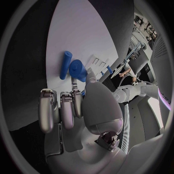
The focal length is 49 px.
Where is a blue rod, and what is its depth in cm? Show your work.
Location: (65, 65)
Edges: (61, 79), (68, 51)
Size in the image = √((68 - 61)² + (79 - 51)²) = 29 px
True size ≈ 4.9 cm
Distance = focal length × true size / size in the image = 49 × 4.9 / 29 = 8.3 cm
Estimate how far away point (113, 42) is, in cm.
12.9
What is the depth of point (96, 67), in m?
0.160
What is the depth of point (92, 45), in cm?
9.7
